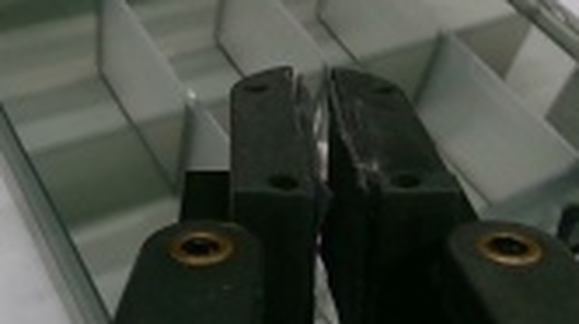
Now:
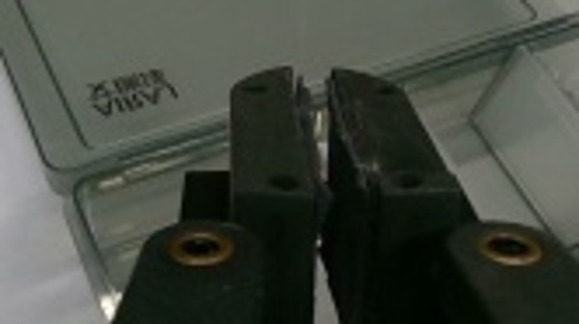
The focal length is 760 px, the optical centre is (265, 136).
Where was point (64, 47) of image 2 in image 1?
out of view
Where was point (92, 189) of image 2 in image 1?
out of view
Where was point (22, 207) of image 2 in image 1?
out of view
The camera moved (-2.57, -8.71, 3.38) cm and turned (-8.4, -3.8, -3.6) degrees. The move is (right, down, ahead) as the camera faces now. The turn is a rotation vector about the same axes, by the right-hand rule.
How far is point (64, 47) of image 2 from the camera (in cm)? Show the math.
Same point in image 1: out of view, so can't triangulate
Estimated depth ~ 24.5 cm
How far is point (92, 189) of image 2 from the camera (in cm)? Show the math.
Same point in image 1: out of view, so can't triangulate
Estimated depth ~ 19.5 cm
